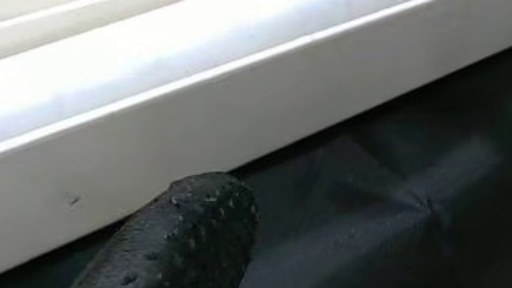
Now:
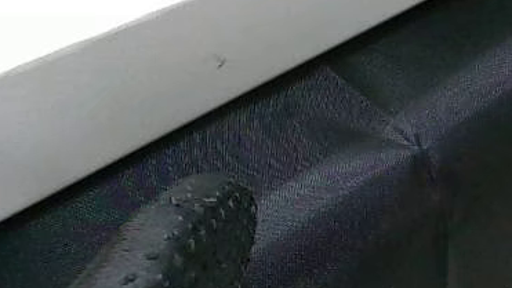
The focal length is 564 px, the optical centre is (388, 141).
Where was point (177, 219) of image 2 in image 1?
on the gripper
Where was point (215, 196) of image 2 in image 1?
on the gripper
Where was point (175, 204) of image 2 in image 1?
on the gripper
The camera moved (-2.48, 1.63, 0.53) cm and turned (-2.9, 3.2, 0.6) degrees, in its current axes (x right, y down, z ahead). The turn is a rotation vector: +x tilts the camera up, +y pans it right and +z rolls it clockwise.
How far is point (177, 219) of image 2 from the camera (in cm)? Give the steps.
Same point in image 1: it moves with the camera, so can't triangulate
Depth by eye ≈ 7.5 cm
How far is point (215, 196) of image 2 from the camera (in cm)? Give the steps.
Same point in image 1: it moves with the camera, so can't triangulate
Depth by eye ≈ 8.5 cm
